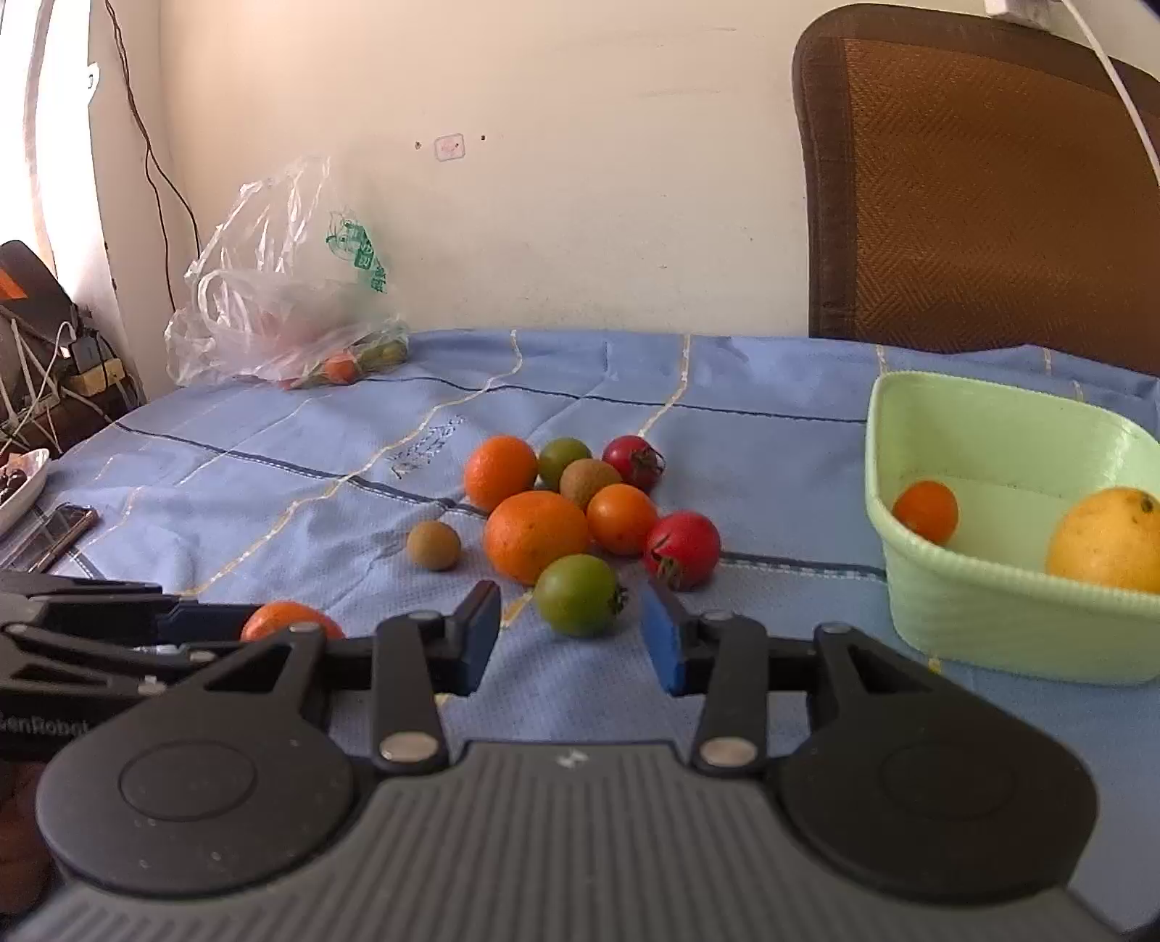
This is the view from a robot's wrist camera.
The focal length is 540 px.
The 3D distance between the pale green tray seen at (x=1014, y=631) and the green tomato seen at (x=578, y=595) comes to 143 mm.
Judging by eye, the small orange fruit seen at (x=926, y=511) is 178 mm from the camera.
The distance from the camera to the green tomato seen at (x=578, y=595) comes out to 170 mm.
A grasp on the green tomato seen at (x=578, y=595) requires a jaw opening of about 29 mm.
